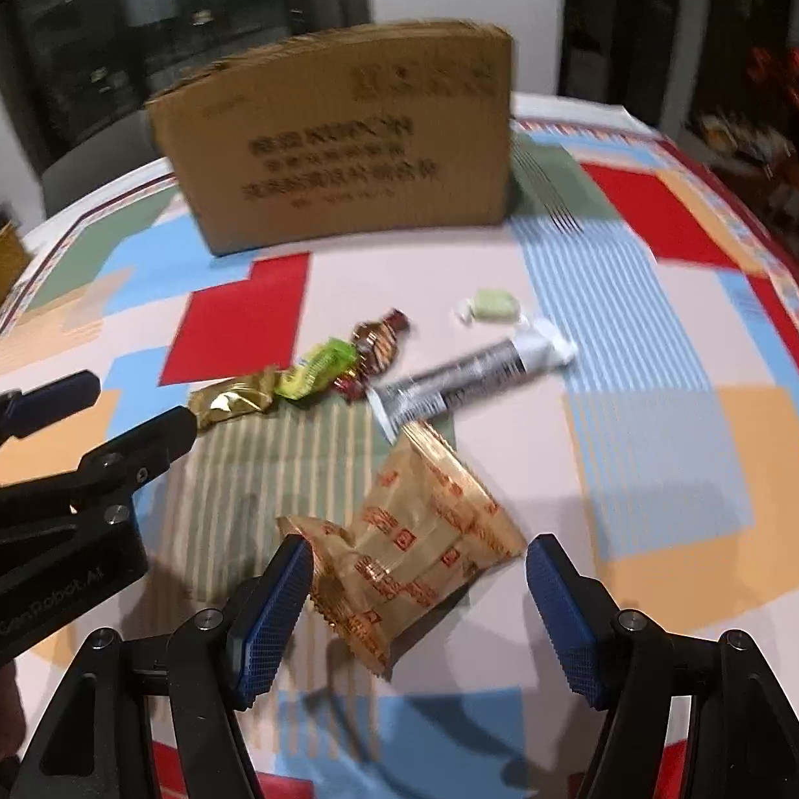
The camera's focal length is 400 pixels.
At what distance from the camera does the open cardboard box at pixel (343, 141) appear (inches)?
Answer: Somewhere near 7.6in.
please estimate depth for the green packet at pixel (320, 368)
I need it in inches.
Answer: Somewhere near 7.4in.
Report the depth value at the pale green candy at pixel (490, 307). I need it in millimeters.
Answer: It's 211mm away.
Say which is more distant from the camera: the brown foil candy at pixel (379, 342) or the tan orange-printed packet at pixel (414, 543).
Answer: The more distant is the brown foil candy.
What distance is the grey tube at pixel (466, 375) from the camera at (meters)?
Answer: Roughly 0.181m.
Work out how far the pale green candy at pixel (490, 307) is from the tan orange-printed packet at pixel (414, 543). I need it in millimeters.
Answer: Estimated: 141mm.
